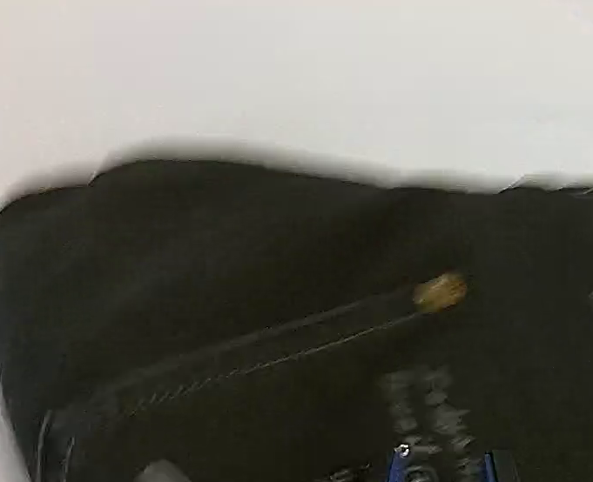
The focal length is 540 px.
In camera coordinates, the point at <0, 162> has a depth of 27.2 centimetres.
The z-distance from the camera to the point at <353, 55> is 41.6 centimetres.
The estimated depth of the point at <495, 64> from the camera is 49.0 centimetres.
In this image, the depth of the point at <515, 175> is roughly 39.5 centimetres.
The image puts the point at <458, 145> at a depth of 39.0 centimetres.
Of the point at <139, 145> and the point at <274, 48>, the one farther from the camera is the point at <274, 48>.
